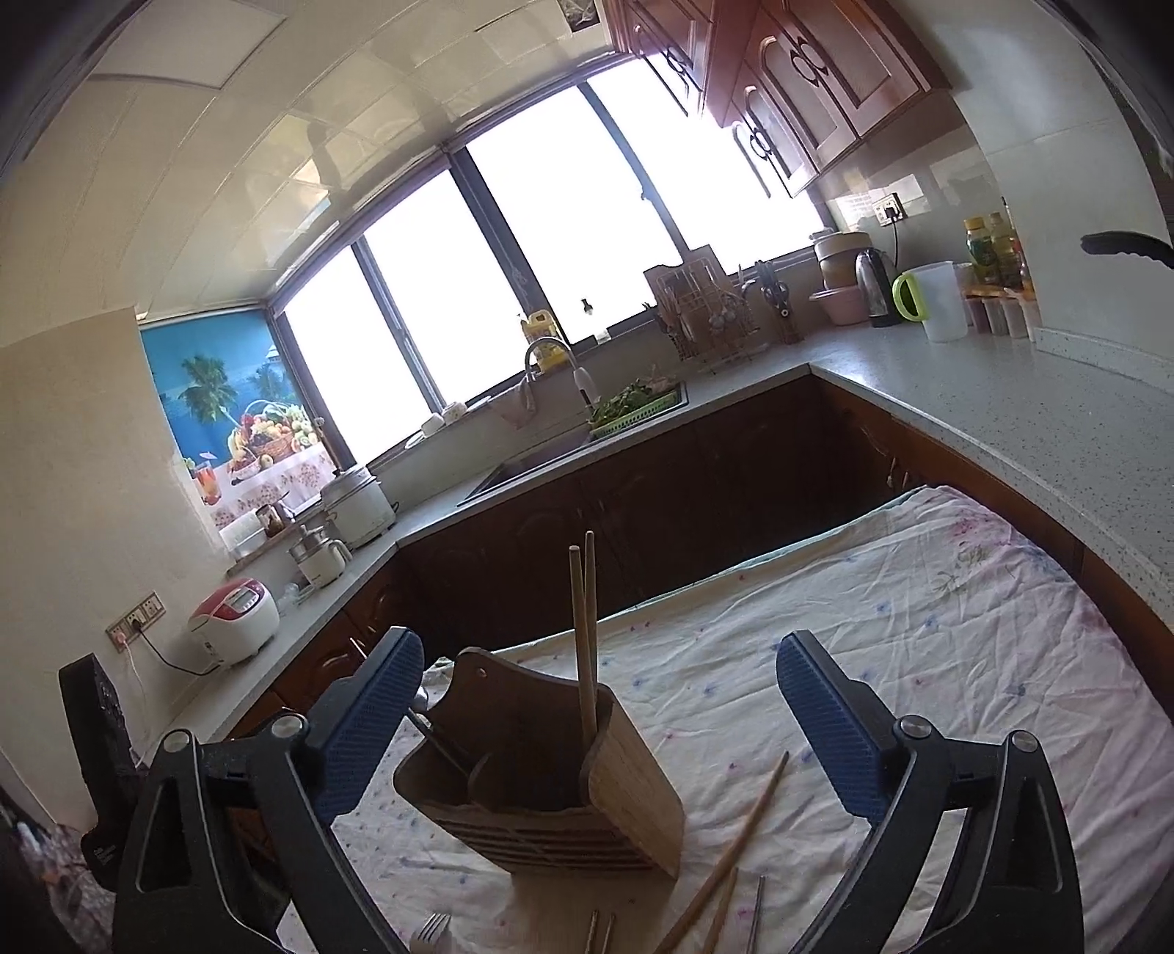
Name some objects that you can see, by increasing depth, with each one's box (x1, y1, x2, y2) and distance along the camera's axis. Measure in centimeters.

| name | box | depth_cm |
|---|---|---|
| wooden utensil holder | [393, 649, 684, 878] | 22.3 |
| clear plastic pitcher | [892, 262, 968, 342] | 66.1 |
| silver electric kettle | [856, 248, 903, 327] | 93.8 |
| red white rice cooker | [189, 578, 280, 665] | 94.5 |
| pink plastic bowl | [810, 285, 869, 326] | 117.4 |
| green vegetable basket | [590, 384, 683, 440] | 132.6 |
| white electric pressure cooker | [321, 465, 398, 550] | 168.6 |
| yellow plastic bottle | [520, 309, 569, 373] | 168.8 |

